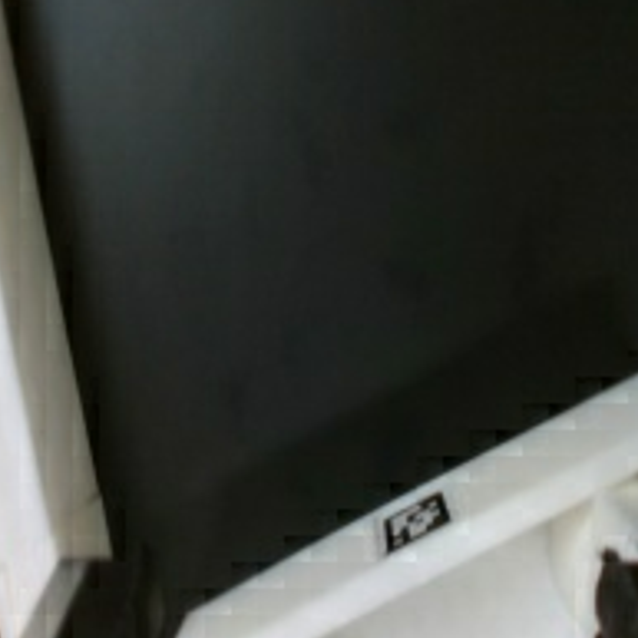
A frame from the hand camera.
From the camera, how far is the rail @ 18,352?
(A) 7 inches
(B) 12 inches

A

Which is nearer to us in this shot, the slab @ 464,550 or the spot at pixel 276,114?
(A) the spot at pixel 276,114
(B) the slab @ 464,550

B

Quick one: depth of the spot at pixel 123,411?
(A) 7 inches
(B) 16 inches

A

Not the pixel distance, the real one: how far is the spot at pixel 629,302 from the slab @ 464,550? A rough figure will do.

3 inches

Find the depth of the spot at pixel 34,381.
(A) 3 inches
(B) 7 inches
(C) 4 inches
(D) 2 inches

B

Estimate the distance between the camera and the spot at pixel 629,302.
(A) 4 inches
(B) 2 inches
(C) 7 inches
(D) 3 inches

C

Taking 9 inches as the threshold, is the spot at pixel 97,431 beyond it from the camera?
(A) Yes
(B) No

B

